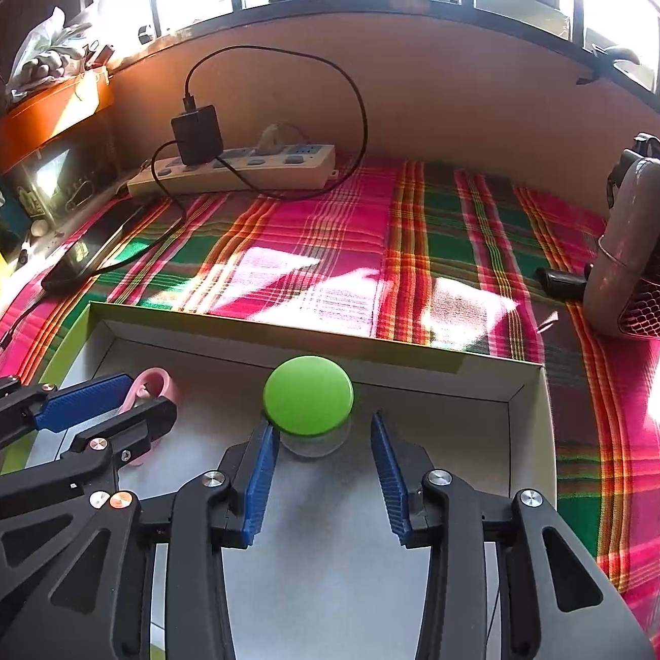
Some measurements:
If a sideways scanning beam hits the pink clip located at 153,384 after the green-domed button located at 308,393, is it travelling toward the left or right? left
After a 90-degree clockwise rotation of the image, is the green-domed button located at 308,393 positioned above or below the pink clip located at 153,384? below
